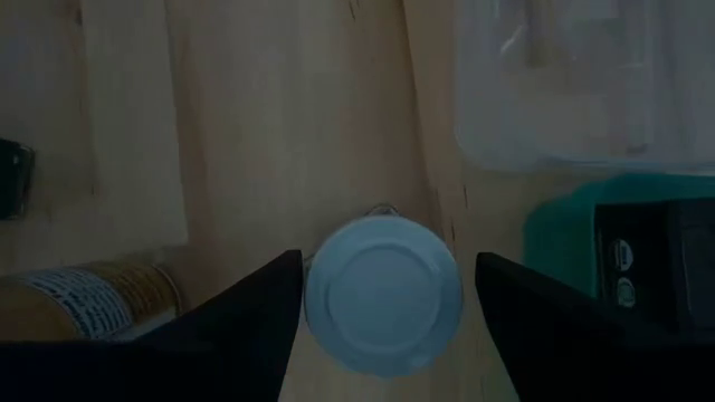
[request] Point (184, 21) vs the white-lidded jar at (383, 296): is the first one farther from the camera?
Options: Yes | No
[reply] Yes
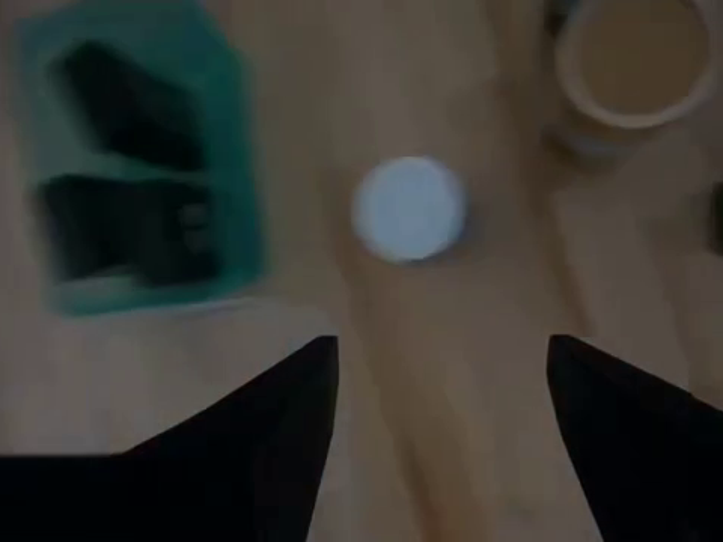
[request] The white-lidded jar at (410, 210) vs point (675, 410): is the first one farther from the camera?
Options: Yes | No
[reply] Yes
